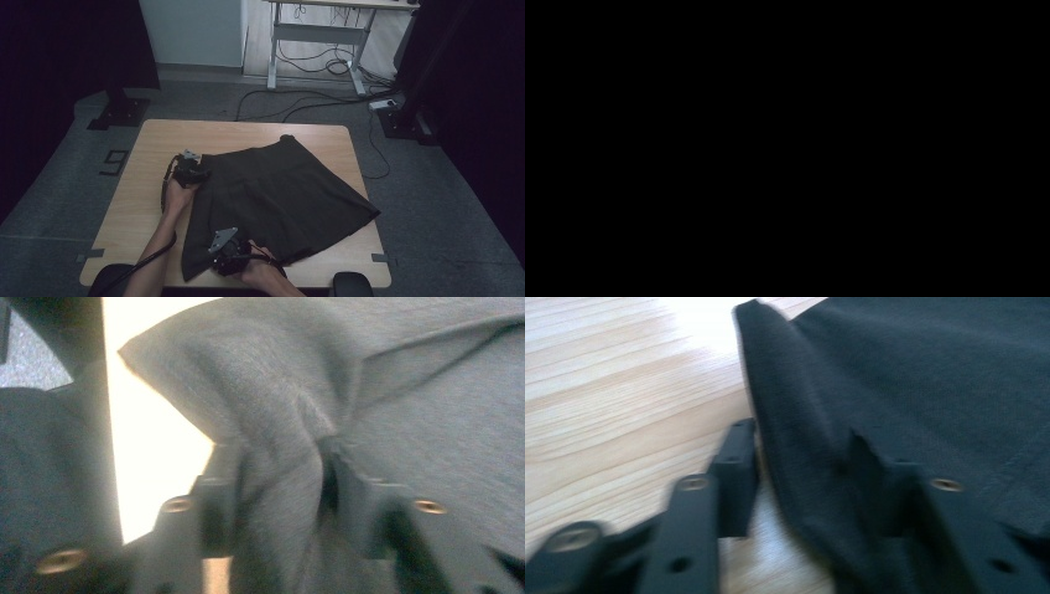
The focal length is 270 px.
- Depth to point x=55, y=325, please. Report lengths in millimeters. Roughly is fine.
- ~254mm
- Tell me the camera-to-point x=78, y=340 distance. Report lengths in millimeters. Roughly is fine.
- ~267mm
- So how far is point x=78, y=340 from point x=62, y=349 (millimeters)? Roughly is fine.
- ~23mm
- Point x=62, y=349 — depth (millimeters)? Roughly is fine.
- ~273mm
